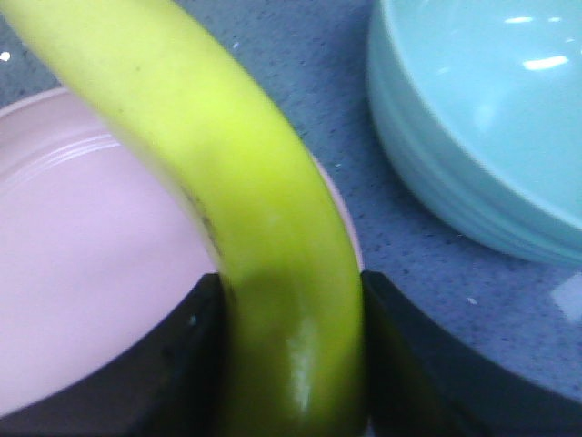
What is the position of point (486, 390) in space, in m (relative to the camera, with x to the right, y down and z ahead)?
(0.027, 0.026, 0.063)

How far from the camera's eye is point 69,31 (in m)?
0.098

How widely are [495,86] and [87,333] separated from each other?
25.3cm

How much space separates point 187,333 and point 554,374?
0.688 ft

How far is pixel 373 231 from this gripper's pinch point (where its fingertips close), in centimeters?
12.6

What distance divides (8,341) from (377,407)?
160mm

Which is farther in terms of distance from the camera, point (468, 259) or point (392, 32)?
point (468, 259)

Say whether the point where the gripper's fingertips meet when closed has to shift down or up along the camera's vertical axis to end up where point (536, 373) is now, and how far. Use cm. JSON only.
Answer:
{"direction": "down", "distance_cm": 5.1}

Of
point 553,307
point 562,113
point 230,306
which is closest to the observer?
point 230,306

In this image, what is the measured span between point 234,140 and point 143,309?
13.0cm

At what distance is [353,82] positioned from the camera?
270 mm

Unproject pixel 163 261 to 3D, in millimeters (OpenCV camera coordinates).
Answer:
(-59, 28, 206)

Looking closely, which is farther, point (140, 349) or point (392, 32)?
point (392, 32)

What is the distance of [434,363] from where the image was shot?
0.072m

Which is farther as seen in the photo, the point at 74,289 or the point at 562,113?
the point at 562,113

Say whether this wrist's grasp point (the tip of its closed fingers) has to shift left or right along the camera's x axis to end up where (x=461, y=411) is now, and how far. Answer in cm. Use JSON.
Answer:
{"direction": "right", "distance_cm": 2.2}

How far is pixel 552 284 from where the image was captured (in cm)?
23.9

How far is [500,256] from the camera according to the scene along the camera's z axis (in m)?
0.240

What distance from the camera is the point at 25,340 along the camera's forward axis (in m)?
0.186

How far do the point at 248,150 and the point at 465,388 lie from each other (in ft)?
0.193

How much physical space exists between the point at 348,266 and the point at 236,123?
4.0 centimetres

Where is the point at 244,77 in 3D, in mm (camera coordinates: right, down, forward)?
(-11, -28, 104)

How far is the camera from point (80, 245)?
0.668 ft

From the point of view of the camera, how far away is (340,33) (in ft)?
0.930

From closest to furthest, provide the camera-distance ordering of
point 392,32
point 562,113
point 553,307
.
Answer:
point 392,32, point 553,307, point 562,113

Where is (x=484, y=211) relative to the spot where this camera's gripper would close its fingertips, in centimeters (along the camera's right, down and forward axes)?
(7.0, -2.9, 4.6)

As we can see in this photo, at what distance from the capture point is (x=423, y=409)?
2.66 inches
